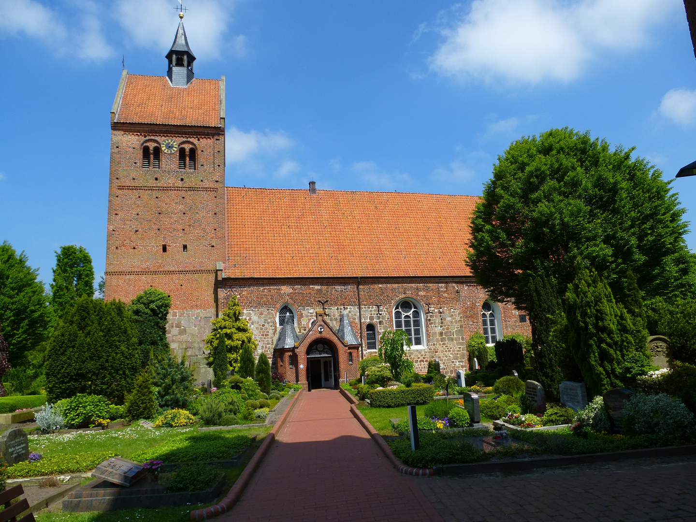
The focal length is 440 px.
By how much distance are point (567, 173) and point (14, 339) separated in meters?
35.4

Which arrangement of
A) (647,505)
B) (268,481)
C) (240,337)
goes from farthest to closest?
1. (240,337)
2. (268,481)
3. (647,505)

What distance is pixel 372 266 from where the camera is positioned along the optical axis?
24688 millimetres

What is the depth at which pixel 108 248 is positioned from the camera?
72.7 ft

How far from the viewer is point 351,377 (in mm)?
22266

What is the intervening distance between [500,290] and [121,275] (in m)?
18.4

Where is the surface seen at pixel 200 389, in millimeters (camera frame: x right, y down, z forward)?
(-6408, 5590, 19141)

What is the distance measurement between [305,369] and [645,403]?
15.7 m

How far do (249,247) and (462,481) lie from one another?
18.7 m

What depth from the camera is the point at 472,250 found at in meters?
23.0

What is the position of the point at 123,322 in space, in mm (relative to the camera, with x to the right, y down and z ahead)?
(-8210, 2249, 16094)

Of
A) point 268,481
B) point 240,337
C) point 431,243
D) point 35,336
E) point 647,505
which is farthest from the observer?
point 35,336

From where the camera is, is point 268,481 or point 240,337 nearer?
point 268,481

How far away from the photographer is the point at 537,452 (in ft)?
27.4

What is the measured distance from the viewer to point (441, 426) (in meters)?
11.2

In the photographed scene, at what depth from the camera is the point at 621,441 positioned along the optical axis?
8.48 metres

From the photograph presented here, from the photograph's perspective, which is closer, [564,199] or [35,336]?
[564,199]

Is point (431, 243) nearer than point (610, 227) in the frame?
No

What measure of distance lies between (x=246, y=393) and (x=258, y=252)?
28.6ft

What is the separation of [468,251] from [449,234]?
575cm

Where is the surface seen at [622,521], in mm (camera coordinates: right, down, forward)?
(3328, 3164, 5352)

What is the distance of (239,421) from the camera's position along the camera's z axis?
1334cm

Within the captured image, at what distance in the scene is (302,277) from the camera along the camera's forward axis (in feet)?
76.1
